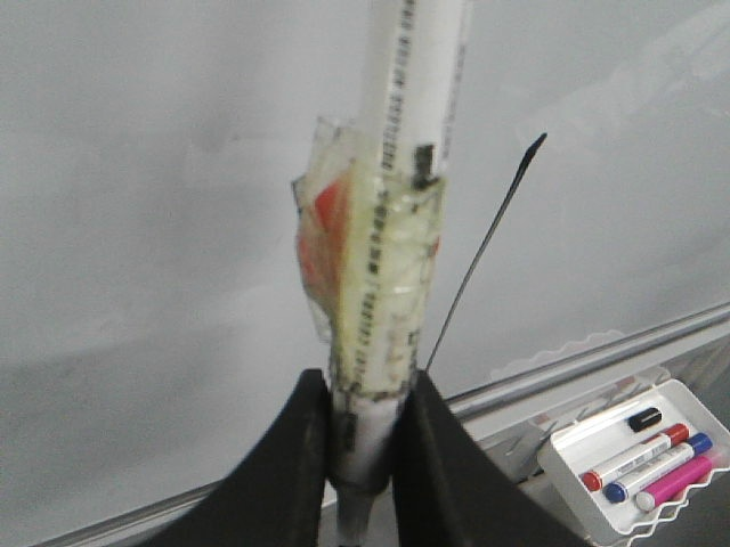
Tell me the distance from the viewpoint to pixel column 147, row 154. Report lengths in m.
0.12 m.
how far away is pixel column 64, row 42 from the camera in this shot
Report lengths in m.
0.10 m.
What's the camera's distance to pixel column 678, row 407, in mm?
560 mm.
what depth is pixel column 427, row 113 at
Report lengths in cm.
8 cm.
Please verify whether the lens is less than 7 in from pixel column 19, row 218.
Yes.
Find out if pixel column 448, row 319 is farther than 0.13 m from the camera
Yes.
